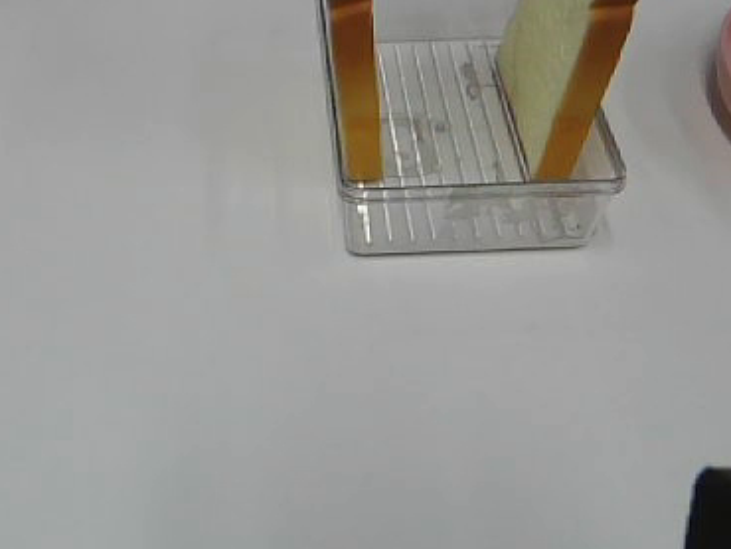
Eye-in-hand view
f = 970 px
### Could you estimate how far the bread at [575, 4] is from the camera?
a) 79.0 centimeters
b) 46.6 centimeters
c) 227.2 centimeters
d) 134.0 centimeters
b

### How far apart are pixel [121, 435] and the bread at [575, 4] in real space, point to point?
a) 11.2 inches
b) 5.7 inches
a

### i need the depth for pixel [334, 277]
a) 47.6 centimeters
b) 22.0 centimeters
a

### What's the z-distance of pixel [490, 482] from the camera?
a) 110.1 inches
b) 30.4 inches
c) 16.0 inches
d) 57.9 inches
c

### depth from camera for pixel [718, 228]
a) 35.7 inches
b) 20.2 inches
b

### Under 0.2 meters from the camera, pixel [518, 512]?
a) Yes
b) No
b

